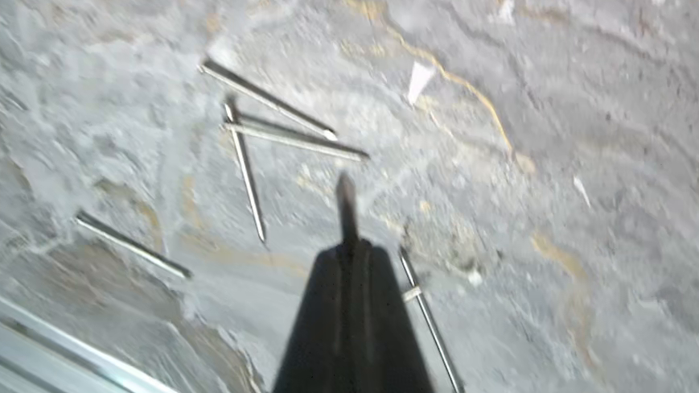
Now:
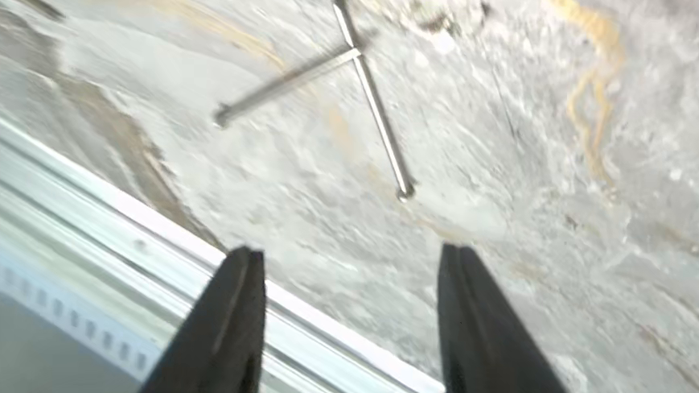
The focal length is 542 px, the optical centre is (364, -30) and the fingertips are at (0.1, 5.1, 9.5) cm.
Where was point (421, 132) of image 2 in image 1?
[465, 344]
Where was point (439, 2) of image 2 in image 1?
[470, 252]
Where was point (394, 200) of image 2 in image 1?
out of view
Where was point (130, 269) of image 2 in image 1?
out of view
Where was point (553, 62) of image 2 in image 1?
[547, 287]
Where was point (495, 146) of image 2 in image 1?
[517, 349]
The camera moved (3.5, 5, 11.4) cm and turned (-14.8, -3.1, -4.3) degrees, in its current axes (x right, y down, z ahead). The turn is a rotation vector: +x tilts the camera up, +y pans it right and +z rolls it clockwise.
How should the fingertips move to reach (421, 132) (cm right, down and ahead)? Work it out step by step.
Same point in image 1: (465, 344)
Lens distortion: small, but non-square pixels can throw off triangulation
Depth ≈ 18.6 cm
Right of the camera ≈ 2.0 cm
Down from the camera ≈ 5.2 cm
Offset = (right, down, depth) - fingertips = (2.0, 5.2, 18.6) - (0.1, 5.1, 9.5) = (1.9, 0.1, 9.1) cm
Would closing now pinch that exact spot? no
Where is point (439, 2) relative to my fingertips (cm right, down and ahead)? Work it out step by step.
Same point in image 1: (470, 252)
Lens distortion: small, but non-square pixels can throw off triangulation
Depth ≈ 16.6 cm
Right of the camera = (x - centre x) × depth / focal length = (439 - 364) × 16.6 / 542 = 2.3 cm
Down from the camera = (y - centre y) × depth / focal length = (2 - (-30)) × 16.6 / 542 = 1.0 cm
Offset = (right, down, depth) - fingertips = (2.3, 1.0, 16.6) - (0.1, 5.1, 9.5) = (2.2, -4.1, 7.1) cm
Would closing now pinch that exact spot? no
